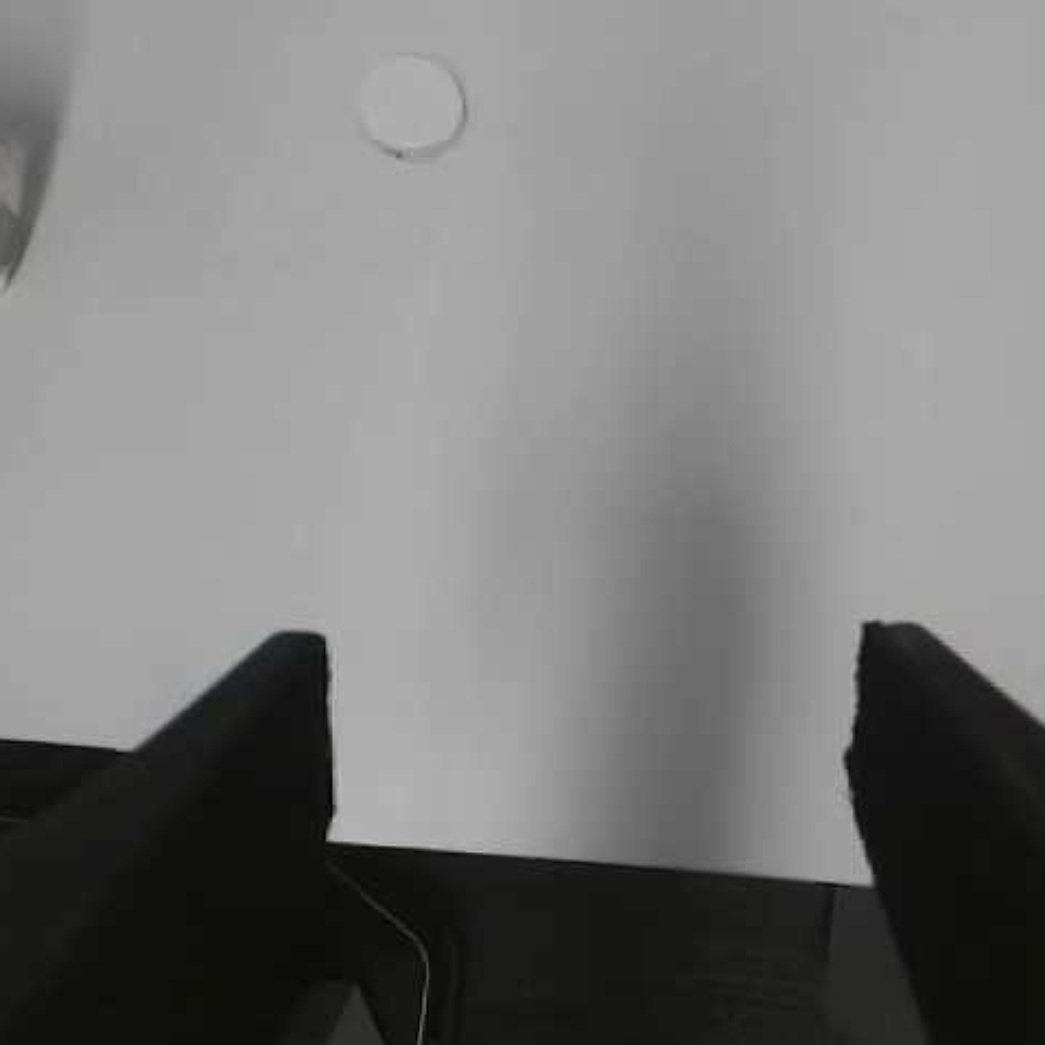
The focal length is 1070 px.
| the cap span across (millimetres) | 40 |
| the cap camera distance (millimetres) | 406 |
